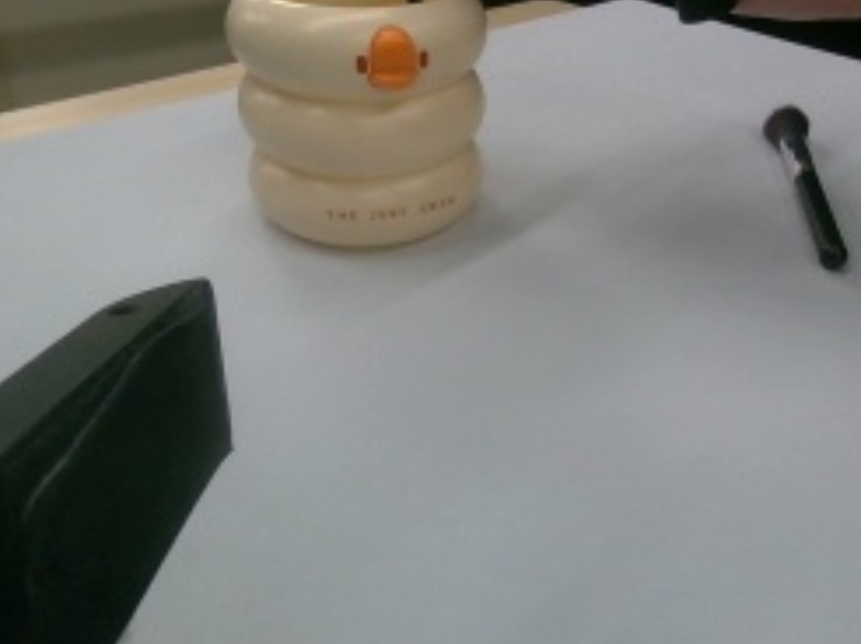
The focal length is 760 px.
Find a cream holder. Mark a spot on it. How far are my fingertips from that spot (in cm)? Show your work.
Where the fingertips would meet: at (578, 300), depth ≈ 11.2 cm
Cream holder: at (362, 89), depth ≈ 27.2 cm
Forward = object depth - fingertip depth = 27.2 - 11.2 = 16.0 cm
Right of the fingertips ≈ -6.2 cm
Down from the fingertips ≈ -6.6 cm
Total distance = √(forward² + right² + down²) = √(16.0² + (-6.2)² + (-6.6)²) = 18.4 cm
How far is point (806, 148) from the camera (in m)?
0.399
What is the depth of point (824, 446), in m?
0.235
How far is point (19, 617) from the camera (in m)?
0.056
